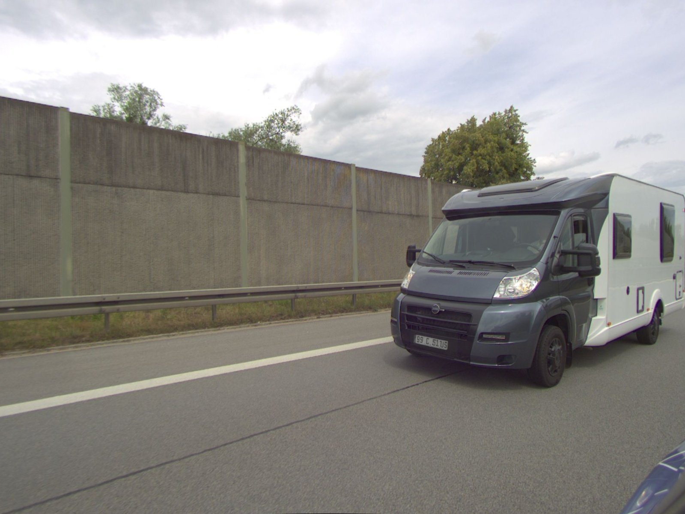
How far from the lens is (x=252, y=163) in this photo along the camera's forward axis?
1126cm

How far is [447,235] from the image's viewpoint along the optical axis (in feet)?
20.9

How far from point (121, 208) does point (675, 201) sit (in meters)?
10.9

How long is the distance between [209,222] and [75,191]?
2.93 m

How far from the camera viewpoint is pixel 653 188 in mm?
6912

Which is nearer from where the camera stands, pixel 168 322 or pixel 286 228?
pixel 168 322

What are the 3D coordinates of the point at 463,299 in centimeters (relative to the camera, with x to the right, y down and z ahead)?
(146, 49, 518)

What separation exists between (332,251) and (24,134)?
8.01 meters

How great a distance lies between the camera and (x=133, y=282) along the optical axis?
9213 millimetres

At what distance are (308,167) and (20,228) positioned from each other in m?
7.19

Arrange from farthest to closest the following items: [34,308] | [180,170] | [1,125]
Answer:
[180,170] → [1,125] → [34,308]

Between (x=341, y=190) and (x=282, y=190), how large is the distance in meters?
2.26

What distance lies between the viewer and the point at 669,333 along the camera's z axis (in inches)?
317

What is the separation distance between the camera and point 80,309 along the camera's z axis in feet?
22.2

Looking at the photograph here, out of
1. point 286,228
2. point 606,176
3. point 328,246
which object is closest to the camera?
point 606,176

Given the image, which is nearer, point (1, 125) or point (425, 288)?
point (425, 288)

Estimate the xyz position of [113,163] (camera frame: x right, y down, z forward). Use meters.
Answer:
(-4.93, -1.94, 8.97)

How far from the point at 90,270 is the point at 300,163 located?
20.1ft

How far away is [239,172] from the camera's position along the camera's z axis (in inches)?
432

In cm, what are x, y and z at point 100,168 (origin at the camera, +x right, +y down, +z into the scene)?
(-512, -181, 882)

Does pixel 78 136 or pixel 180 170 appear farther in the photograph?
pixel 180 170

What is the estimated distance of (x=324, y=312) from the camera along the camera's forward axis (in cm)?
1033

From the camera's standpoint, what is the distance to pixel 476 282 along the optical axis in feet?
17.1
